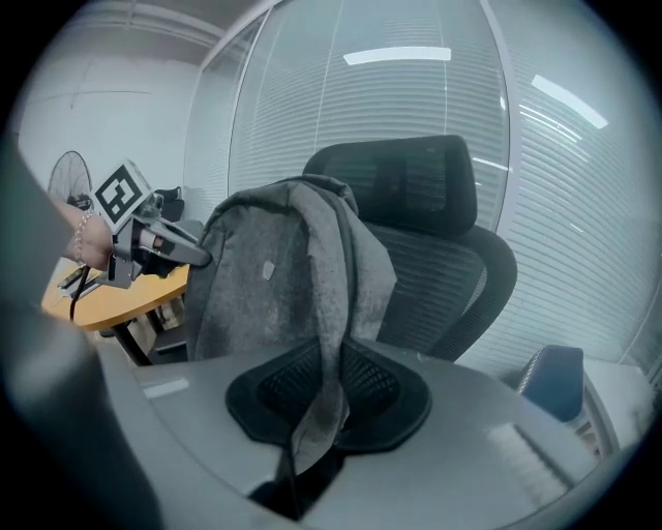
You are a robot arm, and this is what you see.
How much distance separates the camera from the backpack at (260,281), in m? Looks like 0.157 m.
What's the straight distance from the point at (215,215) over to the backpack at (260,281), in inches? roughly 5.9 in
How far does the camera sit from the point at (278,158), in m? That's 0.511 m.
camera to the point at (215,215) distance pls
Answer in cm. It's 20.7 cm away.
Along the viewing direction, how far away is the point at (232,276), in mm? The point at (232,276) sits about 177 mm away.
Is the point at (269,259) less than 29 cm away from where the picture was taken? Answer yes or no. Yes.
